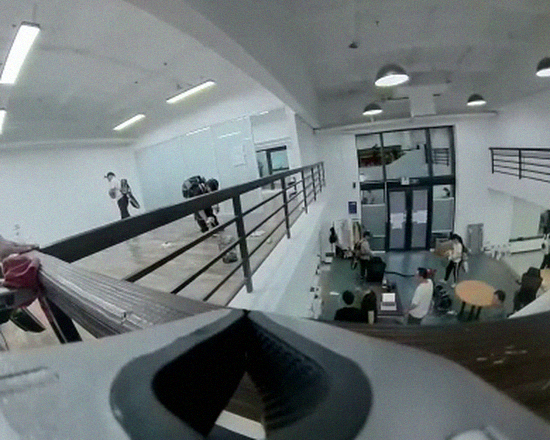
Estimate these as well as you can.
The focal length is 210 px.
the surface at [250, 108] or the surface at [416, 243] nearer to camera the surface at [250, 108]
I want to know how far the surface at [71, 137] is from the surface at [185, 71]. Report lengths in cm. 362cm
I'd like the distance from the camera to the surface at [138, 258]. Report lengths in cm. 297cm
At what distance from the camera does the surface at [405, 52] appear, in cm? 379cm
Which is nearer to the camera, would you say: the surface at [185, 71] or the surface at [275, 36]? the surface at [275, 36]
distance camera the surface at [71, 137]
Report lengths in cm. 389cm
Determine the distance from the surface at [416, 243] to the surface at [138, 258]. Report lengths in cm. 859cm
